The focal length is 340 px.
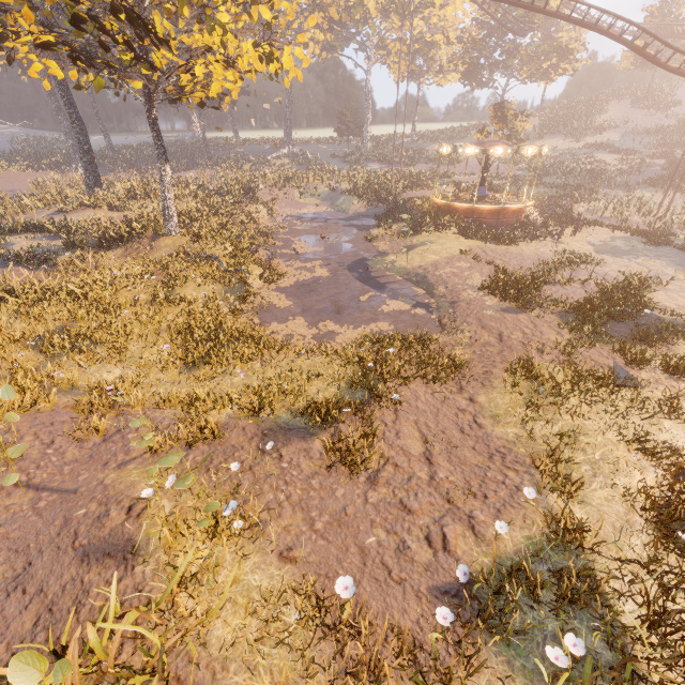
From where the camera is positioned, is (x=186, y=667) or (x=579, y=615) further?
(x=579, y=615)

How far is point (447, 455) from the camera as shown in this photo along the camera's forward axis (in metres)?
7.09

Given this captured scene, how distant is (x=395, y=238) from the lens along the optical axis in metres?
22.9

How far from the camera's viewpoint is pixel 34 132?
65.2m

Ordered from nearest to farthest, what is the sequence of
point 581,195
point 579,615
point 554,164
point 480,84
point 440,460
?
1. point 579,615
2. point 440,460
3. point 581,195
4. point 554,164
5. point 480,84

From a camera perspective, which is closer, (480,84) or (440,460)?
(440,460)

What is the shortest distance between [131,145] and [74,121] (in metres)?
39.0

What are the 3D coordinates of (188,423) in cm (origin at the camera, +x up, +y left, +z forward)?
(-185, 351, 782)

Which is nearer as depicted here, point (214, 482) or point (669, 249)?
point (214, 482)

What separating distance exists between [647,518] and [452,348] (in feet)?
18.9

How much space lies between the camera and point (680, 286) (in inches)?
592

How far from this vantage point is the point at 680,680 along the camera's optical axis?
12.8 feet

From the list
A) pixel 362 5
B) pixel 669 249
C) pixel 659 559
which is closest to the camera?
pixel 659 559

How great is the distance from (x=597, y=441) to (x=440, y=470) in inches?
125

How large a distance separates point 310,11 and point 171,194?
46.3m

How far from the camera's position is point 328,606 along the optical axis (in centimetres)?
450

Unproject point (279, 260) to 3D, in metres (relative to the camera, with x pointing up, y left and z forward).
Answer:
(4.69, 3.58, 19.61)

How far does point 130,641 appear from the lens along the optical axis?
4.18 m

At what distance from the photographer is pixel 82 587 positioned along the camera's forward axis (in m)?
4.84

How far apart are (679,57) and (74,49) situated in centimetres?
7292

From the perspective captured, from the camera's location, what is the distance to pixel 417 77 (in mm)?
55531

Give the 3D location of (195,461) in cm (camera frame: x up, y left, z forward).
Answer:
(-237, 292, 680)

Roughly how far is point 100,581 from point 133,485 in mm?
1727
